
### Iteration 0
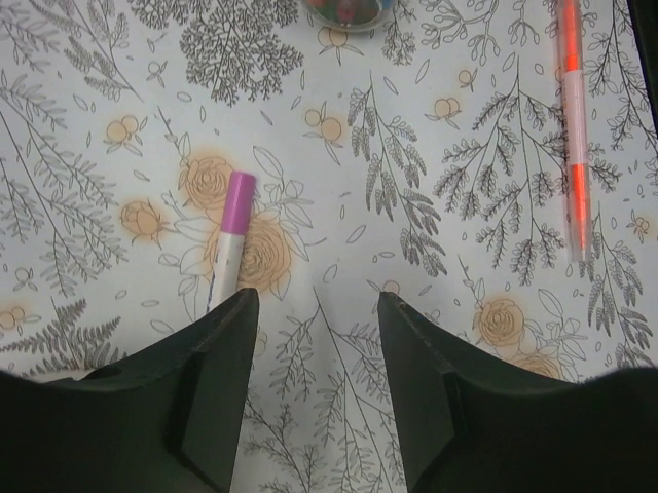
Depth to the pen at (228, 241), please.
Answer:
The depth is 195 mm.

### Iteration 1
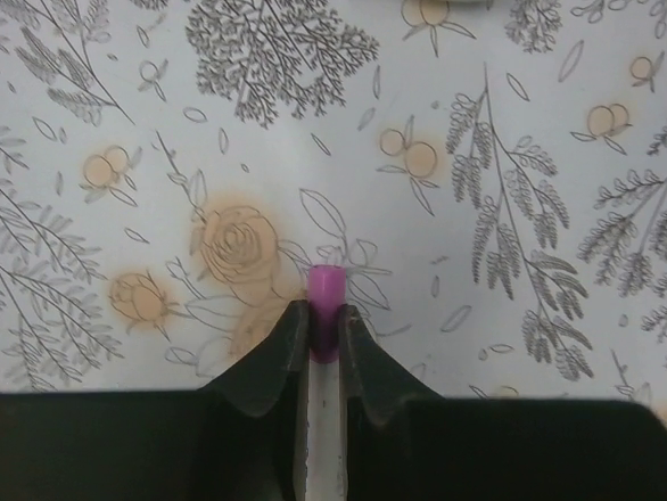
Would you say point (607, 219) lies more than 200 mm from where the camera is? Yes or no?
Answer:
no
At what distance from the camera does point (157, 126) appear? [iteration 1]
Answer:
I'd say 145 mm.
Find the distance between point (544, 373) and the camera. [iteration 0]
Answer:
Point (544, 373) sits about 225 mm away.
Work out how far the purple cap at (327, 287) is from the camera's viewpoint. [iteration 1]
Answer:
Approximately 146 mm.
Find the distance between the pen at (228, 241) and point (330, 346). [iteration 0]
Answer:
About 77 mm, straight-line.
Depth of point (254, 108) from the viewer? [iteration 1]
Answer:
It's roughly 145 mm from the lens.
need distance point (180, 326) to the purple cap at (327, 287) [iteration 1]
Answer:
About 54 mm.
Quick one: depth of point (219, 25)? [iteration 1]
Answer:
About 142 mm from the camera.
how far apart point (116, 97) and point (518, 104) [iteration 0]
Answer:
207 mm
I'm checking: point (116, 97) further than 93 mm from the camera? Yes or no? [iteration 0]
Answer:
yes
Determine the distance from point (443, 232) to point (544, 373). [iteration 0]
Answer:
approx 100 mm
